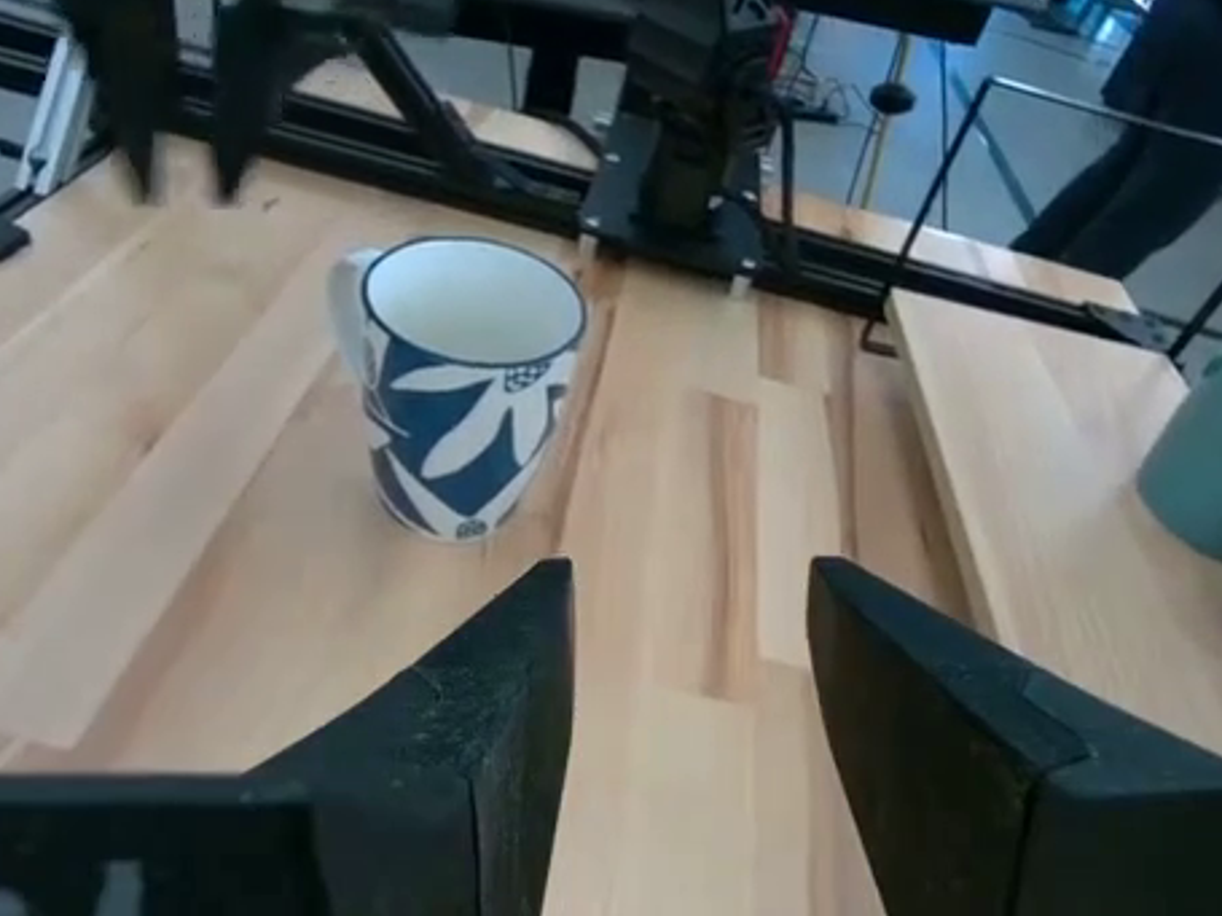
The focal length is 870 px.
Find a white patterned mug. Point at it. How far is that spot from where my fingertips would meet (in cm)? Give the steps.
Where the fingertips would meet: pixel (704, 588), depth ~ 10.9 cm
White patterned mug: pixel (455, 310), depth ~ 36.4 cm
Forward = object depth - fingertip depth = 36.4 - 10.9 = 25.5 cm
Right of the fingertips ~ -8.0 cm
Down from the fingertips ~ -7.3 cm
Total distance = sqrt(forward**2 + right**2 + down**2) = sqrt(25.5**2 + (-8.0)**2 + (-7.3)**2) = 27.7 cm
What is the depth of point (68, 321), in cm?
42.6
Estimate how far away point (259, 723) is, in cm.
30.1
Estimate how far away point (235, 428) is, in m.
0.399
